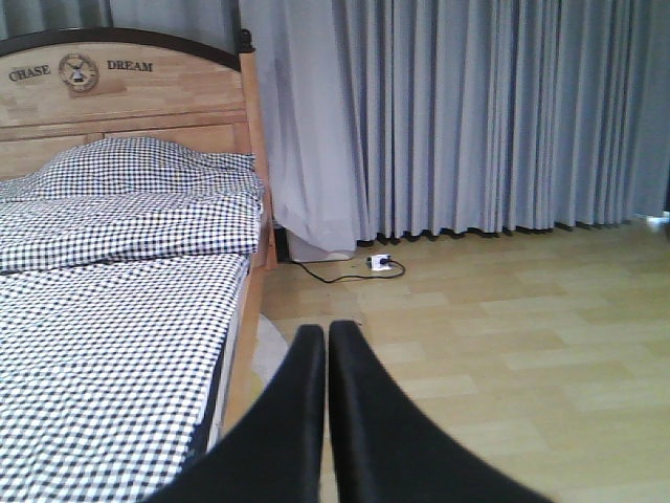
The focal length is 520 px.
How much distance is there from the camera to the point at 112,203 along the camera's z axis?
1.77m

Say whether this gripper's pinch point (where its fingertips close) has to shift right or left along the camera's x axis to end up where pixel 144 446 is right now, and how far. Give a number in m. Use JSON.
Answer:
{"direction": "left", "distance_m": 0.276}

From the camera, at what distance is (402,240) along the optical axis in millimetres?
2622

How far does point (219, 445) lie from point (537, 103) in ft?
8.54

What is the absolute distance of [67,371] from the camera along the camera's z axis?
1005 millimetres

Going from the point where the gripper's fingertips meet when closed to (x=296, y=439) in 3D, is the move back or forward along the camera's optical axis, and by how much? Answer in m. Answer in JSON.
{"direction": "back", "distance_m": 0.044}

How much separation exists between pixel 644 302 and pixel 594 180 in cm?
80.0

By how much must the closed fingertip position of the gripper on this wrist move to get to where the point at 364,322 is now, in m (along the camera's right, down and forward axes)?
(0.141, 0.307, 1.775)

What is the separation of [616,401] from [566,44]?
6.055 ft

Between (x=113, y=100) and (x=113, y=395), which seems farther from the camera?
(x=113, y=100)

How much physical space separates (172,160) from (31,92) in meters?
0.71

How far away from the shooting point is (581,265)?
2241 millimetres

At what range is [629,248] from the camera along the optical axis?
7.768 feet

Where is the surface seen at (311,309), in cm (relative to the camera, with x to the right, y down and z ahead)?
(-5.7, 30.9, 201.0)

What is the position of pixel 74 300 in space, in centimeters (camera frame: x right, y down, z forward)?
(-62.4, 17.5, 129.9)

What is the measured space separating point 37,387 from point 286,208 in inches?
55.90

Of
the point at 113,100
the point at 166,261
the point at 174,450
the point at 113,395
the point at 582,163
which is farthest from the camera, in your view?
the point at 582,163

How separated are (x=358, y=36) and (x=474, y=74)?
0.60 metres

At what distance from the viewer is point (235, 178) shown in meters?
2.21

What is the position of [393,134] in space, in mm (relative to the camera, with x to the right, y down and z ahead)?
(311, -443, 2421)

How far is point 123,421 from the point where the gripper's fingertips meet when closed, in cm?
85.5

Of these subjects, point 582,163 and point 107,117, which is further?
point 582,163

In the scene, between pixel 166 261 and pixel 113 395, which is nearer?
pixel 113 395

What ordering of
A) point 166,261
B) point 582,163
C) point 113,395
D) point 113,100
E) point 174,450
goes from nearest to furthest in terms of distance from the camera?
1. point 174,450
2. point 113,395
3. point 166,261
4. point 113,100
5. point 582,163

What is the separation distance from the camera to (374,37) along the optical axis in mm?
2515

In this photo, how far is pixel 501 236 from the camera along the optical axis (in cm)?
259.7

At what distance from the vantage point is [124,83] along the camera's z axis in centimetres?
230.9
